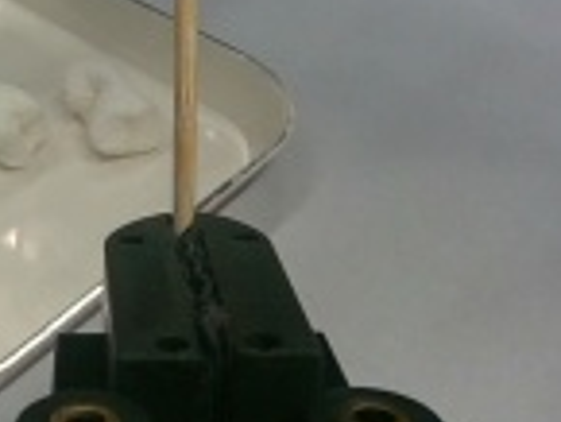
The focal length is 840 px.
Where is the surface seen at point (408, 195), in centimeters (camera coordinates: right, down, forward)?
(3.4, -0.4, 24.6)

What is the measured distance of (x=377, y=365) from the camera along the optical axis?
19.9cm

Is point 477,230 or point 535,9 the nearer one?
point 477,230

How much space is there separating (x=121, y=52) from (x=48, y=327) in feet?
0.377

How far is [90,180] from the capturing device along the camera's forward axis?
0.221 metres

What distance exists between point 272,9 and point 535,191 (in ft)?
0.360

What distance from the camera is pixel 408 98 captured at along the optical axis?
11.09 inches

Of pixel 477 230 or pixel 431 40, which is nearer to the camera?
pixel 477 230

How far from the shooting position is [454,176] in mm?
257

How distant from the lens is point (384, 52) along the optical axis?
29.8 cm

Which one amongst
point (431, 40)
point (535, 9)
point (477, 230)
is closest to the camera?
point (477, 230)

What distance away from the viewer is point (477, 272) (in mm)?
229

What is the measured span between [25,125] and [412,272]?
109 millimetres

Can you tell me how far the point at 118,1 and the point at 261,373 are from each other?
201 millimetres

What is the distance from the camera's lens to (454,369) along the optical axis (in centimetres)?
20.4

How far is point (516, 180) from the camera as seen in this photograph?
0.262 meters

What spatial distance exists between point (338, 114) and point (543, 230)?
6.6 centimetres

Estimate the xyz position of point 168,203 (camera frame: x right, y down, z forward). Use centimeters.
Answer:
(-3.0, -0.2, 22.2)

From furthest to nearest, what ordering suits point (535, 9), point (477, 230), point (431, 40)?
1. point (535, 9)
2. point (431, 40)
3. point (477, 230)

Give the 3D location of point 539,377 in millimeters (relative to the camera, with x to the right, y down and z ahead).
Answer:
(58, 39, 208)

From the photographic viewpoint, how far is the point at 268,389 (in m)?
0.076
